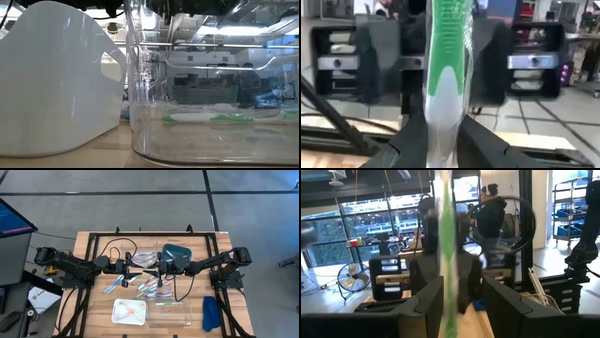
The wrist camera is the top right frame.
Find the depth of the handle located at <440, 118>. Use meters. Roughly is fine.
0.09 m

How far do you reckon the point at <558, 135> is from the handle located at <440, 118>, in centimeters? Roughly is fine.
301 cm

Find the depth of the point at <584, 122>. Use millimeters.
3286 mm

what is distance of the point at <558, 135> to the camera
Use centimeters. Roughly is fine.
282 cm

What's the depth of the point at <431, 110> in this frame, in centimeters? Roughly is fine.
9 cm

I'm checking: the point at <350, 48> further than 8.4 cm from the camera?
yes

